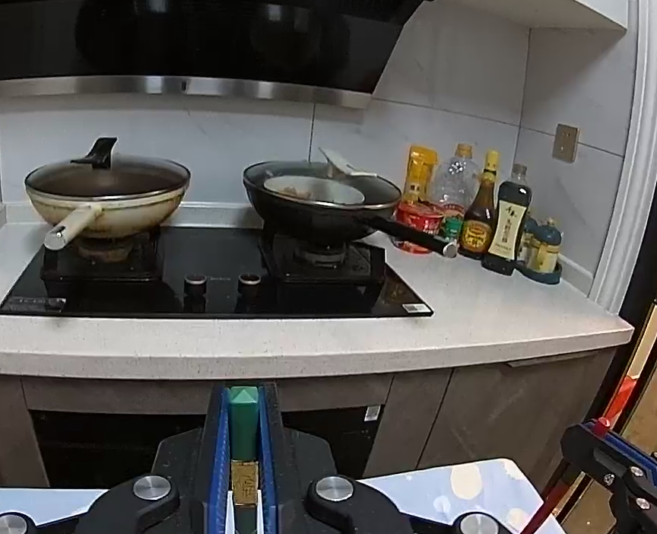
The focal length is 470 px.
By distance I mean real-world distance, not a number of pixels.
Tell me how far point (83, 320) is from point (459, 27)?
1.18 m

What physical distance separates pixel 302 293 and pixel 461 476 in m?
0.44

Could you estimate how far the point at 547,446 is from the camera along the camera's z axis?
1.03 m

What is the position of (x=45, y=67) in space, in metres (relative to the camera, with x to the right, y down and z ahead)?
(-0.597, -0.447, 0.815)

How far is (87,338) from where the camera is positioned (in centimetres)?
60.5

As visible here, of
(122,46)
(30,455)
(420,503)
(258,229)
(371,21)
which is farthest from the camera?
(258,229)

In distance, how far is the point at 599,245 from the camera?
1.03m

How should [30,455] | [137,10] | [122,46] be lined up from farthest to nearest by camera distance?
[122,46] → [137,10] → [30,455]

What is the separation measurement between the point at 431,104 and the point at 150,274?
2.846ft

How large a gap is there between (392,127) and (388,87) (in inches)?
4.19

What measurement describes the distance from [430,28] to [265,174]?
65.5 centimetres

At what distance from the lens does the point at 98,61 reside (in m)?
0.85

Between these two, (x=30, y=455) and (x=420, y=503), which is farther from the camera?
(x=30, y=455)

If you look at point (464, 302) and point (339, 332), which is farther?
point (464, 302)

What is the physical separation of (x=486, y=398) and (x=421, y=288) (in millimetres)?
261

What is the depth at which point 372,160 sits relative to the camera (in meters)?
1.22

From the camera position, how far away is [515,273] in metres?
1.14

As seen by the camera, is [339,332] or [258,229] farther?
[258,229]

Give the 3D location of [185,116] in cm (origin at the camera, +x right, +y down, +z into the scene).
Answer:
(-32.9, -36.3, 103.5)

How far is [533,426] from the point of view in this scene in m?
0.96

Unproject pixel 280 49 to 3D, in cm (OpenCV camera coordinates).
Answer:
(-8.8, -47.1, 93.6)

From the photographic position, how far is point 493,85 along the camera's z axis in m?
1.25

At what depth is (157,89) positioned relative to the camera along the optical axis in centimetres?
94.2
